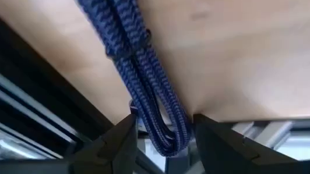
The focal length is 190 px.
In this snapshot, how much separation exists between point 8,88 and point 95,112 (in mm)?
43

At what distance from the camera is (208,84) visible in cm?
8.3

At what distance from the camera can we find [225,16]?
58mm

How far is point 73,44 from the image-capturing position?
0.234 ft

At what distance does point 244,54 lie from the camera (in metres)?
0.07

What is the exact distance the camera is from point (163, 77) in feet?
0.26

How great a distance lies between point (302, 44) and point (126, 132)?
2.66 inches

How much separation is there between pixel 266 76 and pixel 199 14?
37mm

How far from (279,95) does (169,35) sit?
2.08 inches

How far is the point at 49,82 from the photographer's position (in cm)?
8.9

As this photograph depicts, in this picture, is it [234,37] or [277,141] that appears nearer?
[234,37]

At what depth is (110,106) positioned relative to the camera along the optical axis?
104mm

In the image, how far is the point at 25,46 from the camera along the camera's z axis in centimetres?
7.8

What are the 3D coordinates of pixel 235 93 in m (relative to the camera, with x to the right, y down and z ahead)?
(0.036, 0.003, 0.084)

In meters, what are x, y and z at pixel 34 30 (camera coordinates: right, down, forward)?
(-0.045, -0.021, 0.069)

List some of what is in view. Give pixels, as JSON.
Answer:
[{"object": "blue braided cable", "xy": [138, 60]}]

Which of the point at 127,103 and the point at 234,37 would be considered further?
the point at 127,103

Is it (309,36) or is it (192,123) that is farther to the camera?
(192,123)
